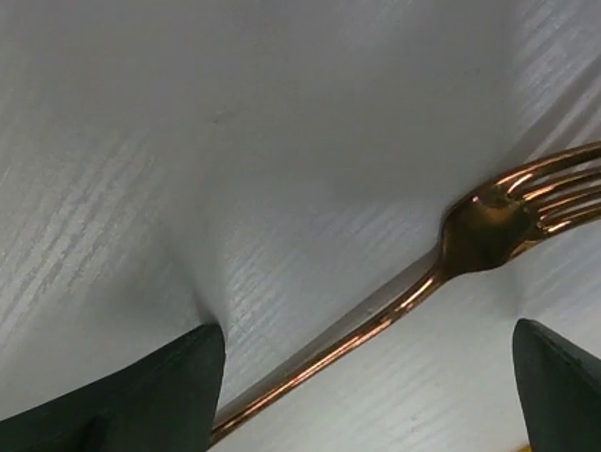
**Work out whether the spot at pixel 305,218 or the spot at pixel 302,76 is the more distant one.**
spot at pixel 305,218

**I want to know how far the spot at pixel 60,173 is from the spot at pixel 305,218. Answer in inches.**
2.0

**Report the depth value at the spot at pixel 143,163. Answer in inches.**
4.7

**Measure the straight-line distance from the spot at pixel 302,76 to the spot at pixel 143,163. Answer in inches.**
1.5

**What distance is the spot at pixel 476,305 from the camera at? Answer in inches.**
5.6

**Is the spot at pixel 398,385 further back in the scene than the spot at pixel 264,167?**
Yes

